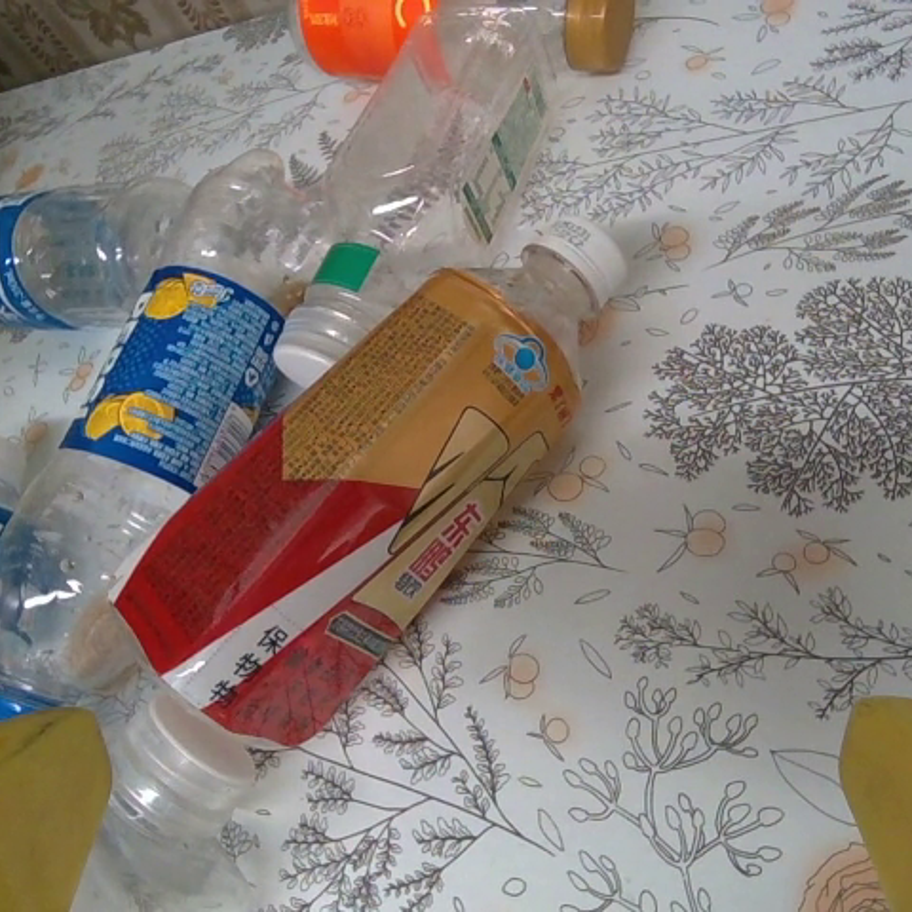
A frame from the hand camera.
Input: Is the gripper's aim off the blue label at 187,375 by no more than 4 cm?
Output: no
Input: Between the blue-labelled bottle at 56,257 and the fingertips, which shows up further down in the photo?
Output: the fingertips
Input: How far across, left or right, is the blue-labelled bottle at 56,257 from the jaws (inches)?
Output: left by 7.3 in
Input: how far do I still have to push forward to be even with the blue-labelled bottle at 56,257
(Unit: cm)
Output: 27.2 cm
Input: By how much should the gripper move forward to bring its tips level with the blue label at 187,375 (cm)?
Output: 17.3 cm
